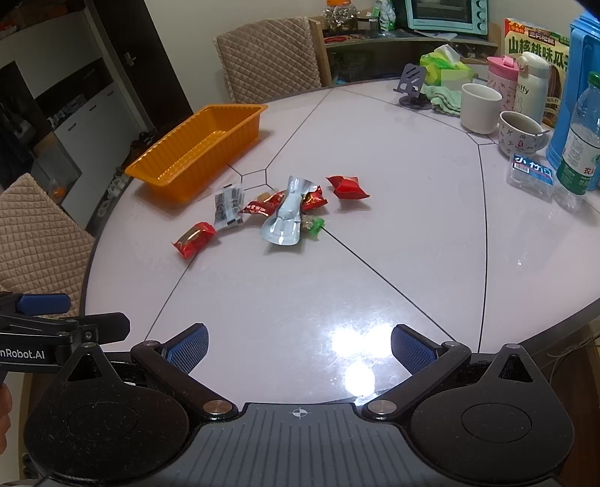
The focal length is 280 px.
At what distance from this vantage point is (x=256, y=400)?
256mm

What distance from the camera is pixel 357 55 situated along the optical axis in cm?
119.5

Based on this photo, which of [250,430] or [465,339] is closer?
[250,430]

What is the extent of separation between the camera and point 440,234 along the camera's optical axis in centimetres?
32.3

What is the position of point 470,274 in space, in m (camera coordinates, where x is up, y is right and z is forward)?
(-0.017, 0.197, 0.282)

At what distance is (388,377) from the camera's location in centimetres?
24.3

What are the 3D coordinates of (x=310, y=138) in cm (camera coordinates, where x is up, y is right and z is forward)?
(23.5, 2.1, 51.3)

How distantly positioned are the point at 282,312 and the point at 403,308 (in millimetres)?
133

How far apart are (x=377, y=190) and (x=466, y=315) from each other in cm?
21.8

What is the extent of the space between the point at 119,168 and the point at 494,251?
293.5 cm

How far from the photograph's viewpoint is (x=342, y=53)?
118.6 centimetres

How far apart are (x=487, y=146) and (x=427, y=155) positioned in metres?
0.139

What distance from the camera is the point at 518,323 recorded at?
0.761 feet

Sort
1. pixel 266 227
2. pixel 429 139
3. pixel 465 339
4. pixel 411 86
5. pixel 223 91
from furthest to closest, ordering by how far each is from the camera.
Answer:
1. pixel 223 91
2. pixel 411 86
3. pixel 429 139
4. pixel 266 227
5. pixel 465 339

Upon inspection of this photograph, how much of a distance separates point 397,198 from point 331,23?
1.118m

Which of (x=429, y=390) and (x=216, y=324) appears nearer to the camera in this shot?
(x=429, y=390)

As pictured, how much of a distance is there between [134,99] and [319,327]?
11.134ft

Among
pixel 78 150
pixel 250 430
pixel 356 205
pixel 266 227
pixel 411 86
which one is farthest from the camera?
pixel 78 150

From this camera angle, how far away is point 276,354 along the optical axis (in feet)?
0.926

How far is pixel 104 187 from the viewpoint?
2.055m

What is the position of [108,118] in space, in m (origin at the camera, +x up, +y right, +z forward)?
(1.403, -1.907, 2.072)

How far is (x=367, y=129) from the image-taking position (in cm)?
49.6

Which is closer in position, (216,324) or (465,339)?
(465,339)
